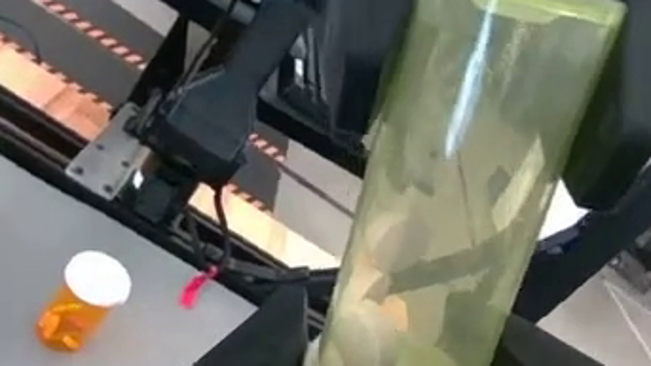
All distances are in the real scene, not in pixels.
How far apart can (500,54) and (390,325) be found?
0.035 metres

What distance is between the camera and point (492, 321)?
0.077m

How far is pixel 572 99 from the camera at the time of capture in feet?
0.218

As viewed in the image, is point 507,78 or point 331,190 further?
point 331,190

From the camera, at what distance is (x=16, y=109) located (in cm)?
59.8

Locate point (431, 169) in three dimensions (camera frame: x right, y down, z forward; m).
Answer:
(0.012, -0.001, 0.070)

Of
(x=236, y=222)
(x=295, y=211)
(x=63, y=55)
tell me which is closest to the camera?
(x=236, y=222)

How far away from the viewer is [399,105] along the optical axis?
7.1 centimetres

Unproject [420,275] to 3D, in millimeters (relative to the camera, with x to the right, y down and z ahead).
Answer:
(11, 11, 74)

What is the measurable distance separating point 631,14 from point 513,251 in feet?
0.095

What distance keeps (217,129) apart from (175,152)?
49mm

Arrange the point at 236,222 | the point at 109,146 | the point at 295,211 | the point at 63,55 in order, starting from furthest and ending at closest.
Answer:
the point at 295,211 > the point at 63,55 > the point at 236,222 > the point at 109,146

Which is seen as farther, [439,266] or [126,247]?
[126,247]

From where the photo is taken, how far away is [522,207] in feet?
0.232

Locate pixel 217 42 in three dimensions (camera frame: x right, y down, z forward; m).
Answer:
(-0.137, -0.177, 0.785)

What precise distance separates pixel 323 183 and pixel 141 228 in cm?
257.1

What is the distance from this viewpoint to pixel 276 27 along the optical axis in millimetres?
523

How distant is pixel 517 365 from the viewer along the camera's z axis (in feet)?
0.248

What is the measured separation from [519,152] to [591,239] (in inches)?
21.76

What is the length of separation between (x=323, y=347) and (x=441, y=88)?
39 mm

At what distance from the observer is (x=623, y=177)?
6.3 cm

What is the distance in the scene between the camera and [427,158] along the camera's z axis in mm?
70

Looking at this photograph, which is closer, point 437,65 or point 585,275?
point 437,65
